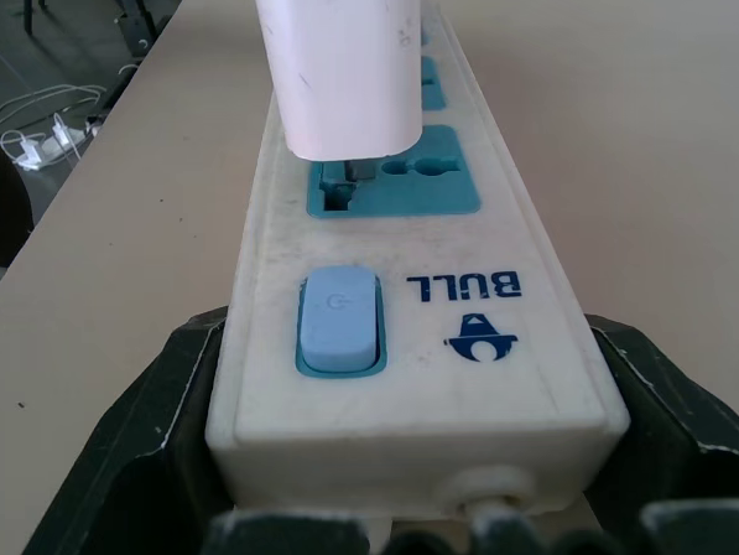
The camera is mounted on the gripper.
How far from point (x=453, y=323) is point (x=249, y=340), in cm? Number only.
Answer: 3.0
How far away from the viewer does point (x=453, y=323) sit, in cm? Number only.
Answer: 7.2
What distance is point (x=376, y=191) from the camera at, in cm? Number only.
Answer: 9.4
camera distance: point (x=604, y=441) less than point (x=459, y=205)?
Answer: Yes.
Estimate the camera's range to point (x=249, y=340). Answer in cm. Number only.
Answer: 7.1
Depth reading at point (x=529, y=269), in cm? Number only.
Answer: 7.9
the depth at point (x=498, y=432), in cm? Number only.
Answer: 6.2
